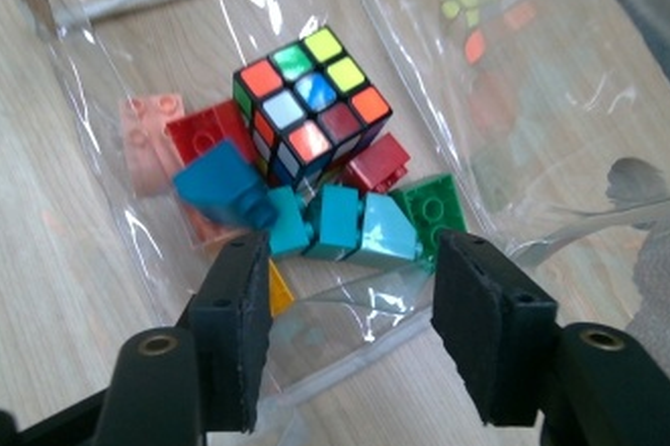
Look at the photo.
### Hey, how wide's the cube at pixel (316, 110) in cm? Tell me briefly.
Around 6.0 centimeters across.

